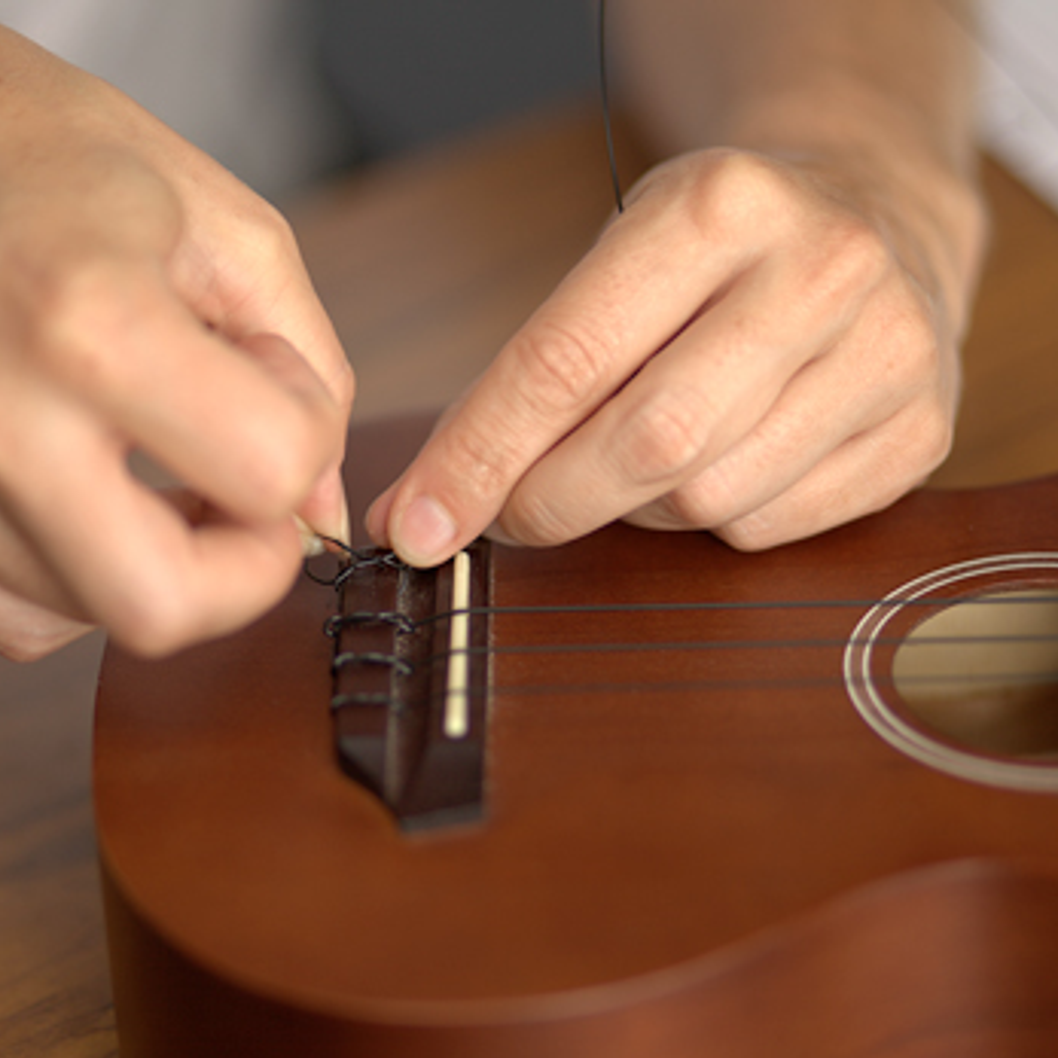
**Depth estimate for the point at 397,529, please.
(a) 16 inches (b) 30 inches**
(a) 16 inches

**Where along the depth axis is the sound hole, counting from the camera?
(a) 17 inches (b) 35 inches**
(a) 17 inches

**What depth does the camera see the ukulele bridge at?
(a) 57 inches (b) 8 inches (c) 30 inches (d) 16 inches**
(d) 16 inches

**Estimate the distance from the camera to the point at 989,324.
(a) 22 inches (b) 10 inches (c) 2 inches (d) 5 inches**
(a) 22 inches

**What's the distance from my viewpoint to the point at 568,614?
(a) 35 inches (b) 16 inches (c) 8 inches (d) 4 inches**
(b) 16 inches

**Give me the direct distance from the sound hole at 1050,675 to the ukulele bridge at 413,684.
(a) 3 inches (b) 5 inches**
(b) 5 inches

